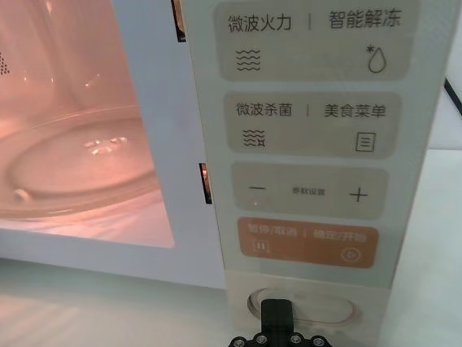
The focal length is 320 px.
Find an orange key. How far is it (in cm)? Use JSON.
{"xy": [308, 241], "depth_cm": 13.8}
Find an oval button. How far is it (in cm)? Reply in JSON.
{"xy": [325, 309], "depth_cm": 16.1}
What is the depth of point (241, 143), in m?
0.12
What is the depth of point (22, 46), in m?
0.39
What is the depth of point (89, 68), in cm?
42.8
